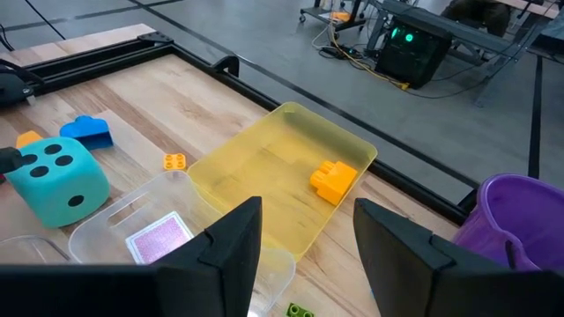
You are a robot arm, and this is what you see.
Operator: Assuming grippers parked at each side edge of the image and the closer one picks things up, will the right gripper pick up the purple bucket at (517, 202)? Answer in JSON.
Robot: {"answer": "yes"}
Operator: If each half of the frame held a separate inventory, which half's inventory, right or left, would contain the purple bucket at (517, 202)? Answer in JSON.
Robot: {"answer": "right"}
